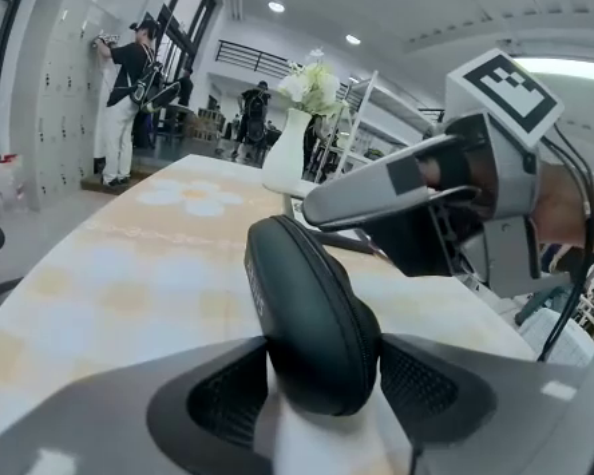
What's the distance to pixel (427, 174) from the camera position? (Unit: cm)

It's about 10.1 cm away.

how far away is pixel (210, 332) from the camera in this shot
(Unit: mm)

The depth is 130 mm.

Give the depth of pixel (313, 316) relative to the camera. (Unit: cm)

Estimated at 9.6 cm.

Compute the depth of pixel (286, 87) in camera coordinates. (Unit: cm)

I'd say 37.1 cm.

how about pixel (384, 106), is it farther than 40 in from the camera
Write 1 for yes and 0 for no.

1

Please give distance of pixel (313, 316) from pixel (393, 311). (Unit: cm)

roughly 15.1 cm

